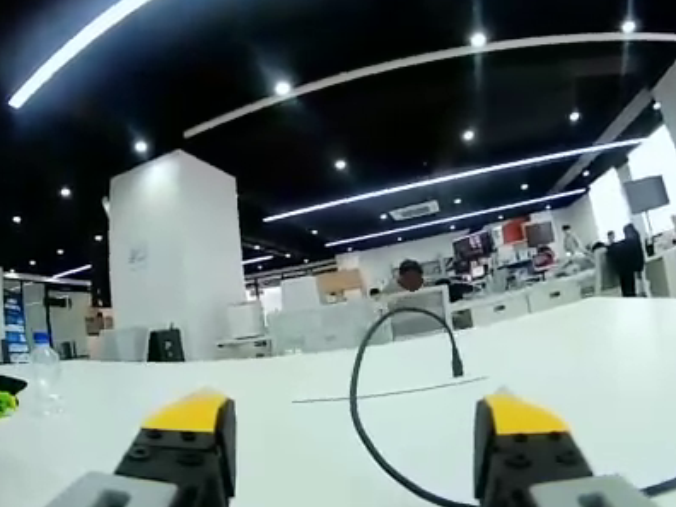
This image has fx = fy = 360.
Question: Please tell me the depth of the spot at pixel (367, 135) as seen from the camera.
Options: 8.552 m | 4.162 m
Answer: 4.162 m

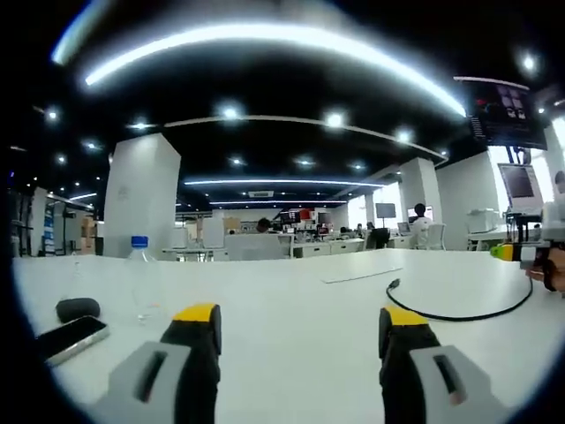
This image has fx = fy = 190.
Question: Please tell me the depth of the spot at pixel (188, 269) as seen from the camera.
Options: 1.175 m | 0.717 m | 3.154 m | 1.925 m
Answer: 0.717 m

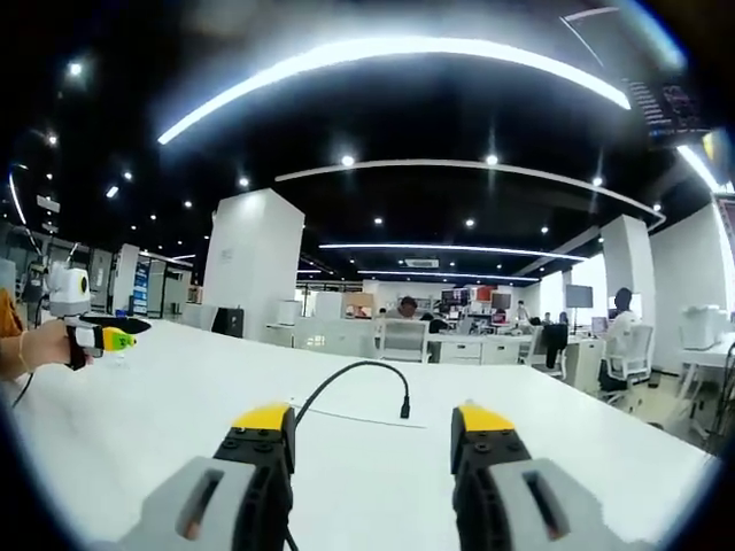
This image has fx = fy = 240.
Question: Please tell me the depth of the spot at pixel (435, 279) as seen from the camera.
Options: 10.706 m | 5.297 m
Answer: 5.297 m

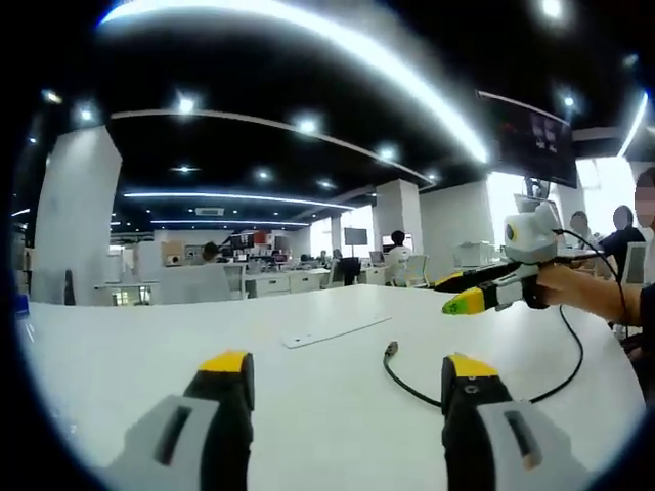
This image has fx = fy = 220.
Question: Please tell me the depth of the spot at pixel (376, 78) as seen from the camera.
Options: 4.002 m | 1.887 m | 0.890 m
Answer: 1.887 m

